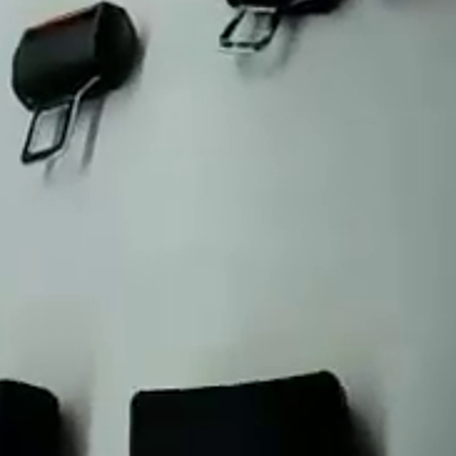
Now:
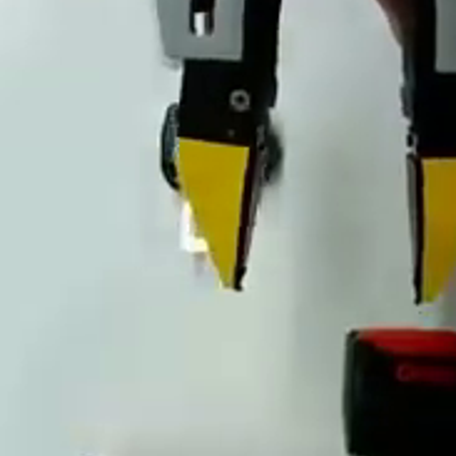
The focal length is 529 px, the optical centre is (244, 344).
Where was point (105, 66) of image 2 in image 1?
[0, 15]
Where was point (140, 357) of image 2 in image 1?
out of view
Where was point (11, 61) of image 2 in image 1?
out of view
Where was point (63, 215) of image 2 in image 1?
out of view
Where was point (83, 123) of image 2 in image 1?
out of view
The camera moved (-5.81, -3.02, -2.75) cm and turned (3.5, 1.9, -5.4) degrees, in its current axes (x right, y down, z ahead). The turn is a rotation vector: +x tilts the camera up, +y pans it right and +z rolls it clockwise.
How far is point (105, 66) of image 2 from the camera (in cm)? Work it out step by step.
Match in image 1: (0, 15)
Lens distortion: too large to triangulate
Depth by eye ≈ 30.7 cm
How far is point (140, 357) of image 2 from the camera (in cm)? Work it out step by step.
Match in image 1: out of view, so can't triangulate
Depth by eye ≈ 21.5 cm
